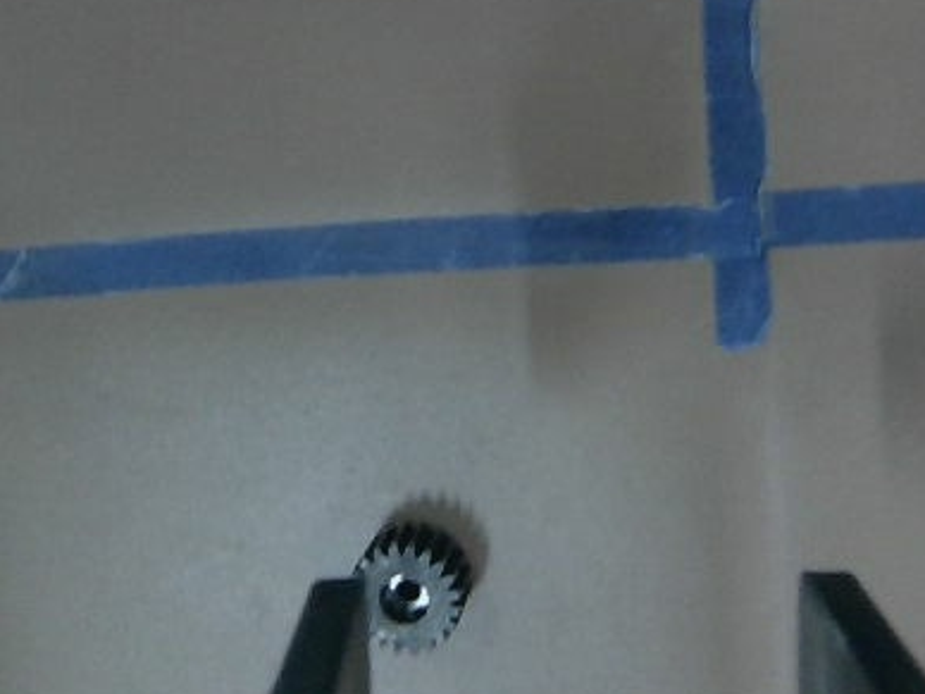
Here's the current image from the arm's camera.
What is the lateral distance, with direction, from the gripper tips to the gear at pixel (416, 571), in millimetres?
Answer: I'd say 28 mm left.
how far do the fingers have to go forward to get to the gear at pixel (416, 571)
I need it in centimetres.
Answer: Around 4.9 cm forward.
